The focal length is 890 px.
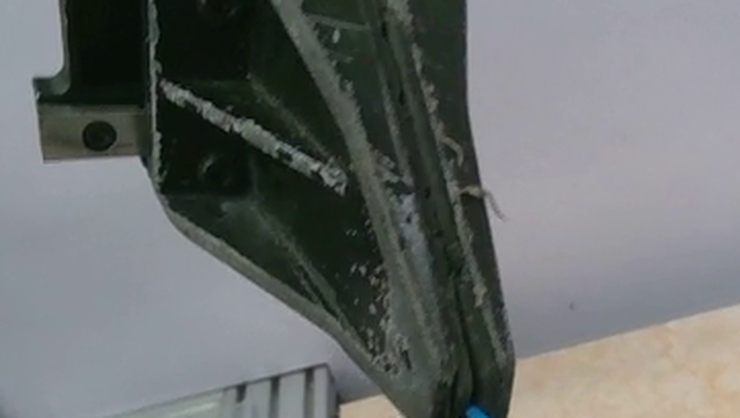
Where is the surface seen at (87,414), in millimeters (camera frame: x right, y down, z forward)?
(-238, 175, 757)

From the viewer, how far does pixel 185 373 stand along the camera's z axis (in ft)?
2.427

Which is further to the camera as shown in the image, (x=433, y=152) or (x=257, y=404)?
(x=257, y=404)

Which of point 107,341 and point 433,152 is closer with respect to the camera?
point 433,152

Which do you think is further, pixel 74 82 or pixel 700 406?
pixel 700 406

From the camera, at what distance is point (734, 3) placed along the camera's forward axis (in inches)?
23.50

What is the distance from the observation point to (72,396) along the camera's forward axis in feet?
2.448

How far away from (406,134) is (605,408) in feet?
1.761

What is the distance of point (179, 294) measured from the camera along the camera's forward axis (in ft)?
2.298

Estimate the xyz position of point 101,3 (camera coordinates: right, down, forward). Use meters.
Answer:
(-0.047, -0.036, 0.168)

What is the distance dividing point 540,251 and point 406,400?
586 millimetres

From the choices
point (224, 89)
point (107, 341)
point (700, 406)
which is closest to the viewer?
point (224, 89)

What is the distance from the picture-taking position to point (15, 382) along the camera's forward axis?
0.736 metres

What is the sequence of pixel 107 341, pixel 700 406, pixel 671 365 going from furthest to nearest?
pixel 107 341 → pixel 671 365 → pixel 700 406

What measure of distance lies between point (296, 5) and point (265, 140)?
2.8 centimetres

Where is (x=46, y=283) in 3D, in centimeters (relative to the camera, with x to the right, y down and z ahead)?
(-24.2, 5.8, 68.9)

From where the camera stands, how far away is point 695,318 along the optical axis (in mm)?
659

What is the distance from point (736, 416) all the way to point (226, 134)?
513 millimetres

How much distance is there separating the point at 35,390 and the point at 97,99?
0.634 m

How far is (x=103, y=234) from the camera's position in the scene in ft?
2.201

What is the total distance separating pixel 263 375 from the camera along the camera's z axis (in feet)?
2.451

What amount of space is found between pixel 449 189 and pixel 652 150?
1.855 ft

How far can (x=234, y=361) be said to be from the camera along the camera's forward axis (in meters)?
0.736
